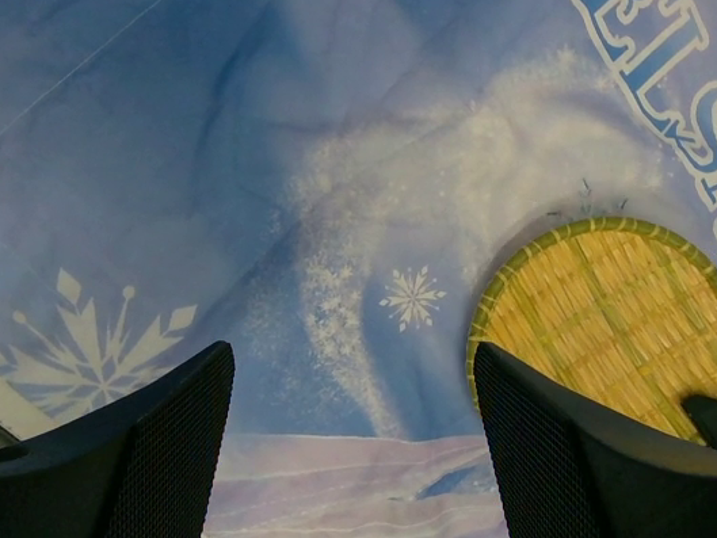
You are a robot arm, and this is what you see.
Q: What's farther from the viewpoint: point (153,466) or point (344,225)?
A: point (344,225)
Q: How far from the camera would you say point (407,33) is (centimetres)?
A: 31.4 cm
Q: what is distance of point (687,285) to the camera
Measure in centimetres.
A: 36.1 cm
